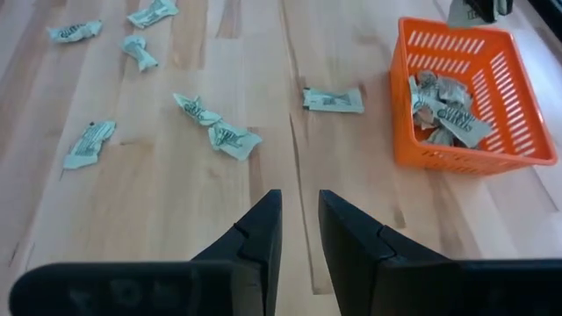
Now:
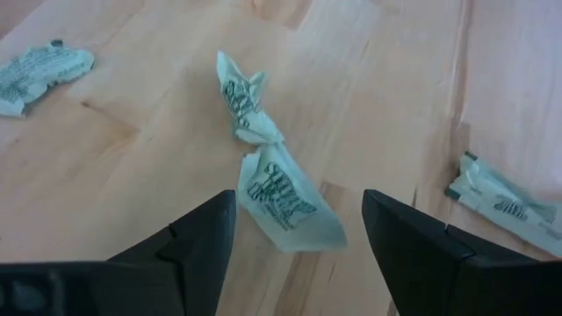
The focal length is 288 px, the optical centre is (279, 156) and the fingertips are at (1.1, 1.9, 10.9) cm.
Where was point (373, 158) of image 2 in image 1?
[266, 109]
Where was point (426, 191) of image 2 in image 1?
[294, 112]
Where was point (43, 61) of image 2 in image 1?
[95, 132]
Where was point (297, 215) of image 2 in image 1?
[239, 139]
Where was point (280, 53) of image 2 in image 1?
[201, 82]
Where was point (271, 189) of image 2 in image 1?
[225, 138]
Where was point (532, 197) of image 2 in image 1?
[337, 93]
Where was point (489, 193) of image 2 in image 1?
[318, 100]
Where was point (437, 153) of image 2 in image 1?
[293, 94]
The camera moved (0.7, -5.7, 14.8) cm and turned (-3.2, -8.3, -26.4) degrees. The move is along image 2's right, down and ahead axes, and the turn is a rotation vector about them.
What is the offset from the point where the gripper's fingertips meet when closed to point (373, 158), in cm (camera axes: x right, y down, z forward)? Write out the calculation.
In image 1: (266, 109)
Lens distortion: small
Without the rotation = (266, 109) rotated by (3.2, 8.3, 26.4) degrees = (333, 101)
Disparity in y = 101 - 158 = -57 px
Pixels from centre = 101 - 156 = -55 px
Depth = (focal length · move down - pixels from centre · move ahead) / disparity = (288 · (-5.7) - (-55) · 14.8) / (-57) = (-1641.6 - (-814)) / (-57) = -827.6 / (-57) = 14.5 cm
Right of the camera = (x - centre x) · depth / focal length = (373 - 279) · 14.5 / 288 = 4.7 cm
Down from the camera = (y - centre y) · depth / focal length = (158 - 156) · 14.5 / 288 = 0.1 cm
Offset = (right, down, depth) - fingertips = (4.7, 0.1, 14.5) - (1.1, 1.9, 10.9) = (3.6, -1.8, 3.6) cm
Between the fingers? no
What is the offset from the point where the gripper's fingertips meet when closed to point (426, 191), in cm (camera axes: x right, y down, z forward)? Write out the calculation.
In image 1: (294, 112)
Lens distortion: small
Without the rotation = (294, 112) rotated by (3.2, 8.3, 26.4) degrees = (358, 116)
Disparity in y = 116 - 191 = -75 px
Pixels from centre = 116 - 156 = -40 px
Depth = (focal length · move down - pixels from centre · move ahead) / disparity = (288 · (-5.7) - (-40) · 14.8) / (-75) = (-1641.6 - (-592)) / (-75) = -1049.6 / (-75) = 14.0 cm
Right of the camera = (x - centre x) · depth / focal length = (426 - 279) · 14.0 / 288 = 7.1 cm
Down from the camera = (y - centre y) · depth / focal length = (191 - 156) · 14.0 / 288 = 1.7 cm
Offset = (right, down, depth) - fingertips = (7.1, 1.7, 14.0) - (1.1, 1.9, 10.9) = (6.0, -0.2, 3.1) cm
Between the fingers? no
